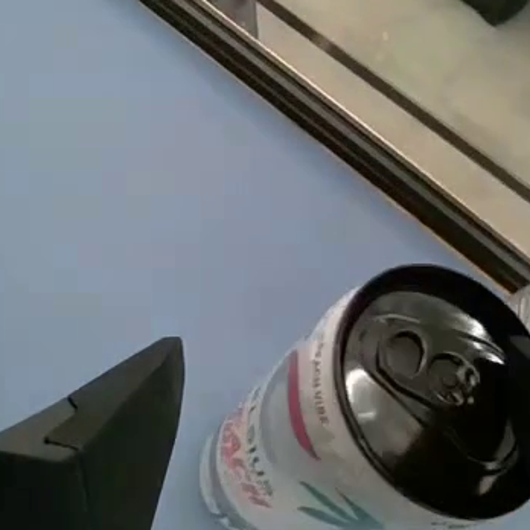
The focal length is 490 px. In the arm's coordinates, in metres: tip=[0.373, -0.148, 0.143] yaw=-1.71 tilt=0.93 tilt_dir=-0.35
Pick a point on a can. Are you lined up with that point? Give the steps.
Can: at (366, 443)
Where the gripper would land if lowered straight down: (350, 359)
Error right in the picture: about 0.000 m
Error up in the picture: about -0.019 m
Picture right, in the arm's axes = (cos(yaw), sin(yaw)) = (cos(-1.71), sin(-1.71)) = (-0.139, -0.990)
Picture up, in the arm's axes = (-sin(yaw), cos(yaw)) = (0.990, -0.139)
Move = error right * picture right + error up * picture up = 0.000 * (-0.139, -0.990) + (-0.019) * (0.990, -0.139) = (-0.019, 0.003) m
Goal = tip + move = (0.373, -0.148) + (-0.019, 0.003) = (0.354, -0.145) m
Length of the move = sqrt((-0.019)^2 + 0.003^2) = 0.019 m
Lined up (within 0.02 m)? 0.019 < 0.02, so yes
